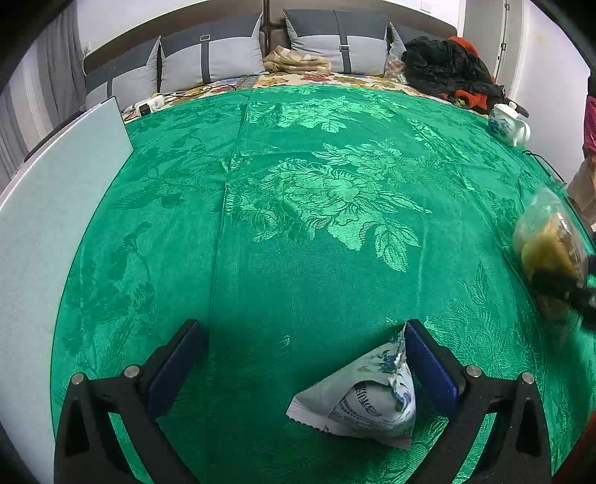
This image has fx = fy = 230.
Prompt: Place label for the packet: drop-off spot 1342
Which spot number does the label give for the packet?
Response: Spot 1342

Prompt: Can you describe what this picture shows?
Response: A black two-fingered gripper reaches over a bed covered with a shiny green floral cloth, near a small white packet, with grey pillows at the far end.

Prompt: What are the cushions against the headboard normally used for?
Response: They are used for resting your head or back on.

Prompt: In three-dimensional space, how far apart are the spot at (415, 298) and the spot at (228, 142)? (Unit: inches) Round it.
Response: 10

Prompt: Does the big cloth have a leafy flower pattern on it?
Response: Yes, it does.

